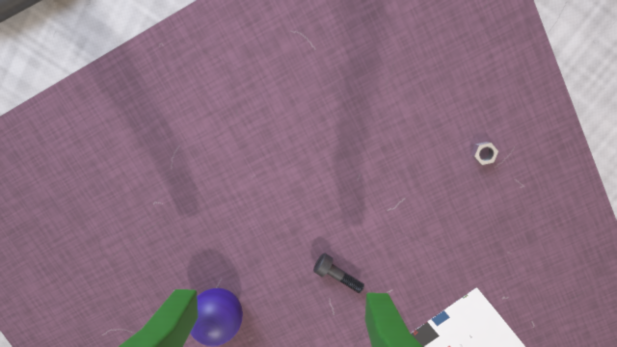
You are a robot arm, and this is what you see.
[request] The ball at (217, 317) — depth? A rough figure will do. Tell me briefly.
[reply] Maybe 171 millimeters.
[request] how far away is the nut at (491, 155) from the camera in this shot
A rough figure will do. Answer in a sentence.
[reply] It's 173 millimeters away.
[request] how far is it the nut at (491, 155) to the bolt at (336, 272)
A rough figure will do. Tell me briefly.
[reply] Roughly 95 millimeters.
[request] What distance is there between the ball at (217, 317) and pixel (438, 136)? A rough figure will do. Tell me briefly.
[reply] Just about 138 millimeters.
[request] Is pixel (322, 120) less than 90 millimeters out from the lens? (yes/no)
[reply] no
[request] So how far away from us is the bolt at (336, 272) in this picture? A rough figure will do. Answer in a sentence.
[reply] The depth is 182 millimeters.
